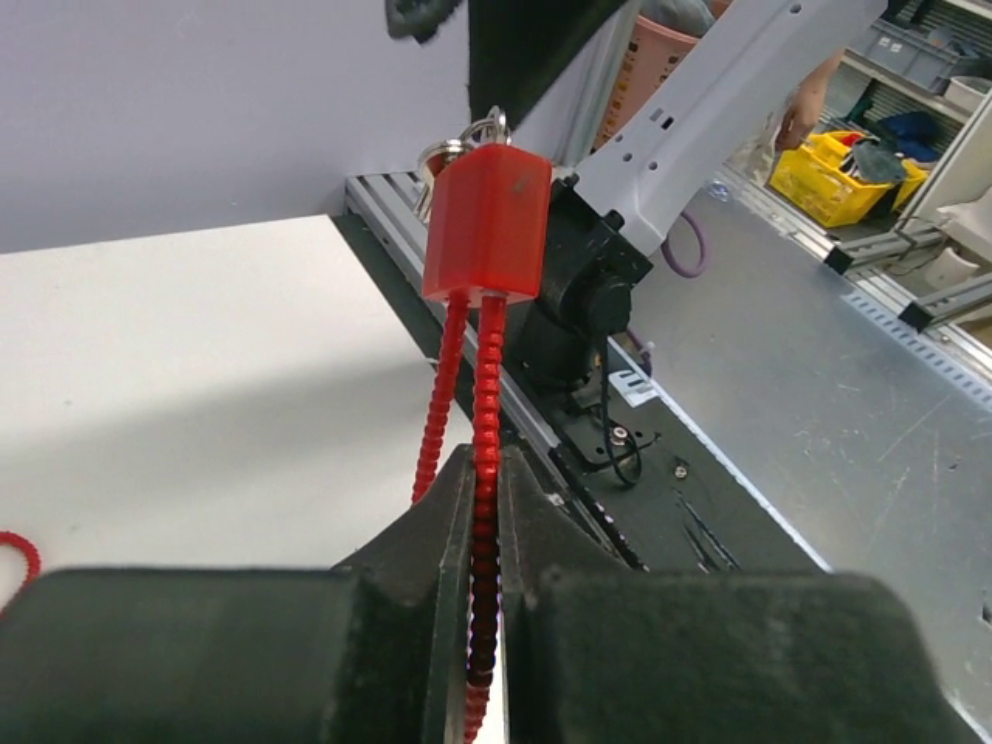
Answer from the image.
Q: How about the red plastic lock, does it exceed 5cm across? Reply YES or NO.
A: NO
